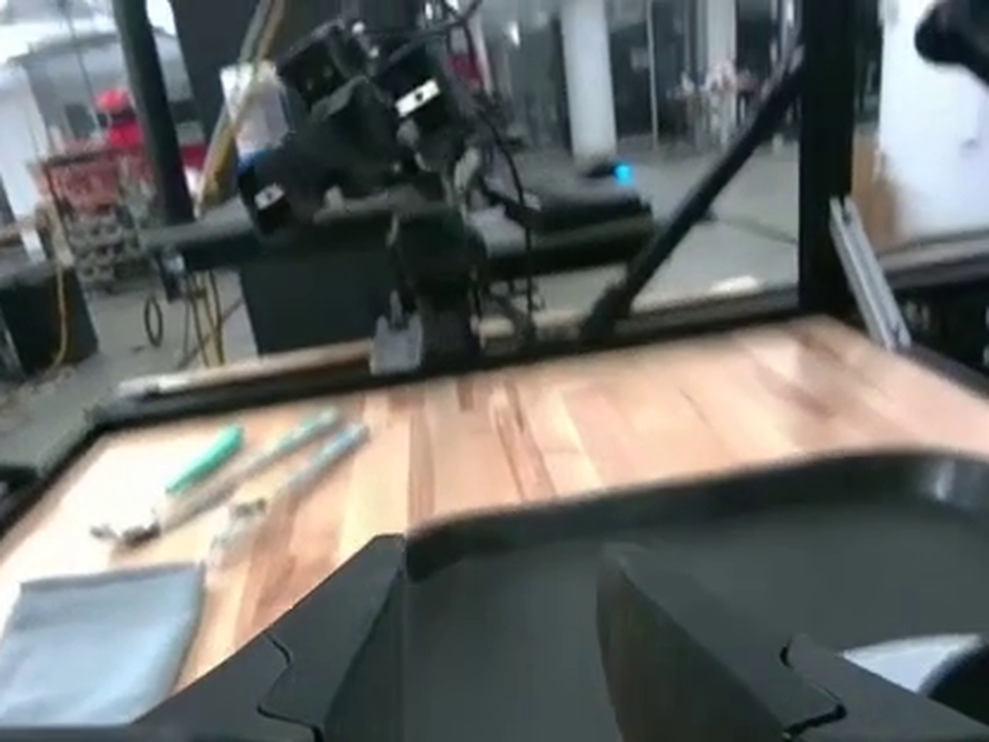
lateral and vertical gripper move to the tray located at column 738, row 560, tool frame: 14.8 cm right, 14.3 cm down
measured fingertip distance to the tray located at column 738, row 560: 33.1 cm
